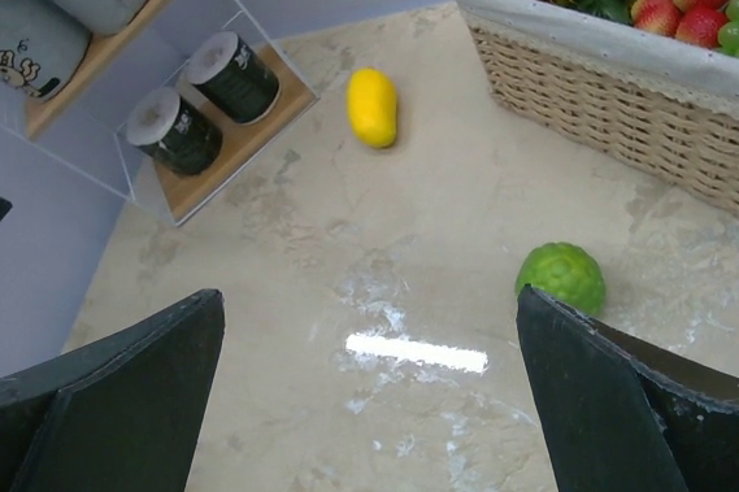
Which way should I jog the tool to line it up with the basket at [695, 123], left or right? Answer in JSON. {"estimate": "right"}
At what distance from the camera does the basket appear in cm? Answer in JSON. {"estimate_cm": 38.4}
